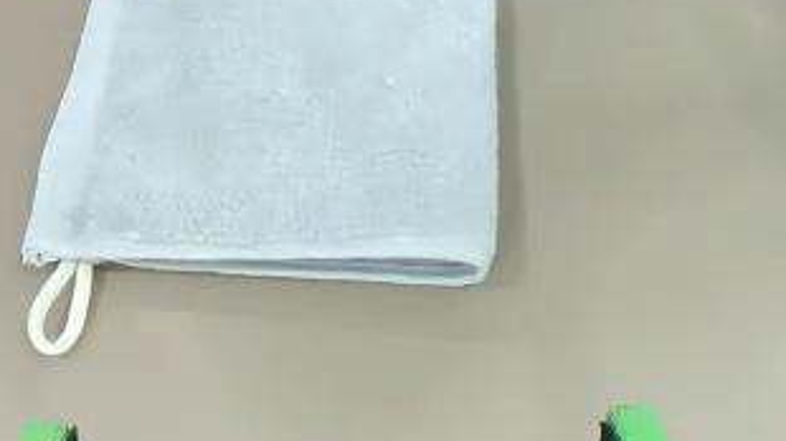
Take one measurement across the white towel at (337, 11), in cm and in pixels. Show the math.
Physical size ≈ 17.8 cm
Edges: (85, 24), (495, 3)
Size in the image = √((495 - 85)² + (24 - 3)²) = 411 px
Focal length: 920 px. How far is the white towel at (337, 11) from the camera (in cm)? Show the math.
Depth = focal length × physical size / size in the image = 920 × 17.8 / 411 = 39.8 cm
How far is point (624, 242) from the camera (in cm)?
33.4
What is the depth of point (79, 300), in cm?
33.2
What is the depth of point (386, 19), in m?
0.384
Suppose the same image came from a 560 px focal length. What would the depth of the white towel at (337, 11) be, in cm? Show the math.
Depth = focal length × physical size / size in the image = 560 × 17.8 / 411 = 24.3 cm
